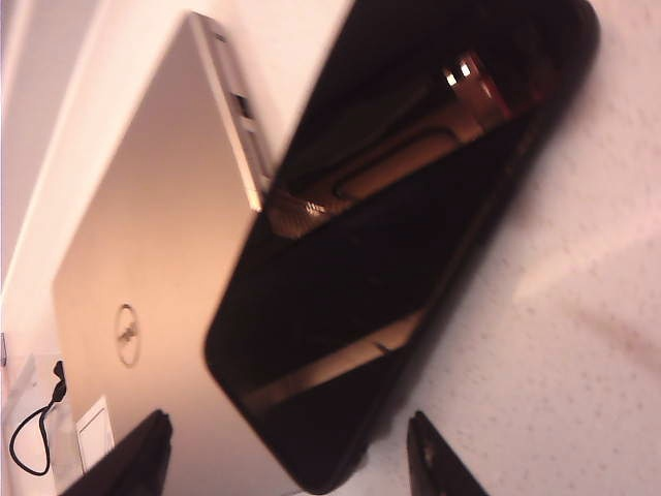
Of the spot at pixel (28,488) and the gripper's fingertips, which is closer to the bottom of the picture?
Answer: The spot at pixel (28,488).
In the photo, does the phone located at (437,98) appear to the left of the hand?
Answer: No.
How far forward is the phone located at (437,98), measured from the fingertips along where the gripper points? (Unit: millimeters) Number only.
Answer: 81
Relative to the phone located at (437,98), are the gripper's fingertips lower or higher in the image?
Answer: Lower.
